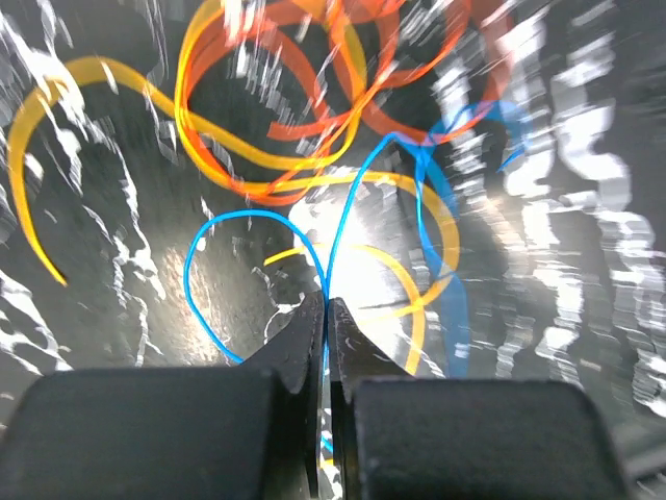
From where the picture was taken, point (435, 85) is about 222 millimetres away.
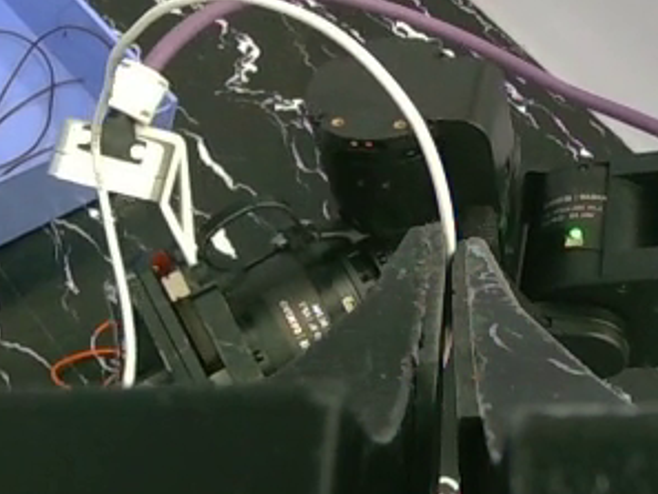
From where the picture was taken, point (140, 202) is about 618 millimetres away.
